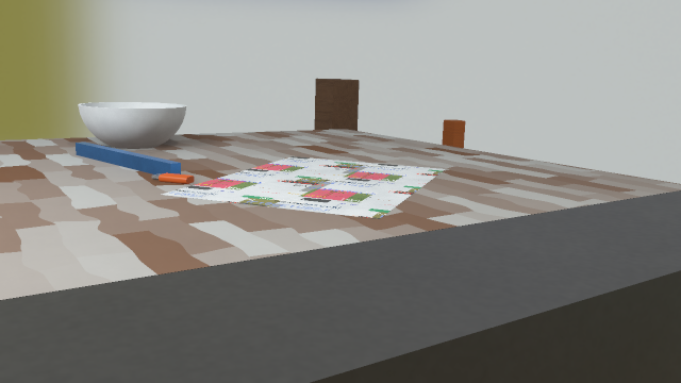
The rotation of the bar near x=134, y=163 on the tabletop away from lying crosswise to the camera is 43°.
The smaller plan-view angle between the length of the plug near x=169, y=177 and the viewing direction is 72°.
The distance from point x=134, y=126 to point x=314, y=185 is 32.9 centimetres.
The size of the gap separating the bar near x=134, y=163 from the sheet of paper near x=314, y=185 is 3.5 centimetres.
